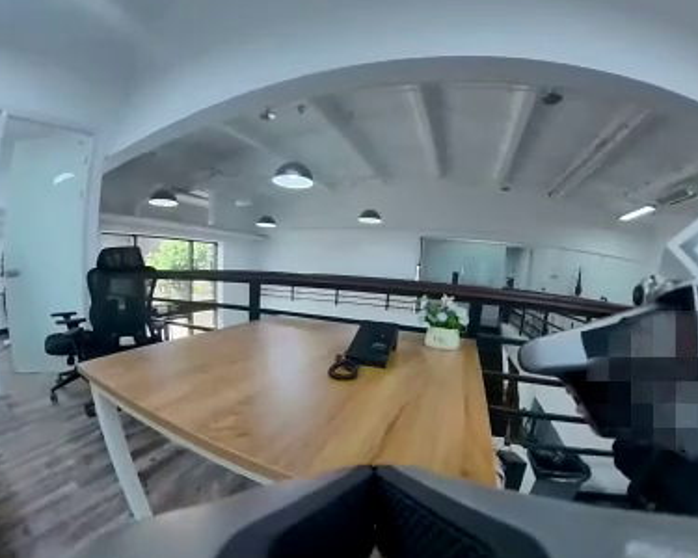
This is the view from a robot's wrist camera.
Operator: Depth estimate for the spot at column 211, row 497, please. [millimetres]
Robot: 982 millimetres.
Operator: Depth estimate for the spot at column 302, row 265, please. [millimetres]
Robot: 7334 millimetres.
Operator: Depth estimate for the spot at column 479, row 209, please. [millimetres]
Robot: 6065 millimetres.
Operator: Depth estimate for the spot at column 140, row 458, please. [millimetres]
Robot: 1156 millimetres.
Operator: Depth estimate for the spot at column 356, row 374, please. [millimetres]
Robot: 670 millimetres.
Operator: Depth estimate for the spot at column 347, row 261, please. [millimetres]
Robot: 6998 millimetres.
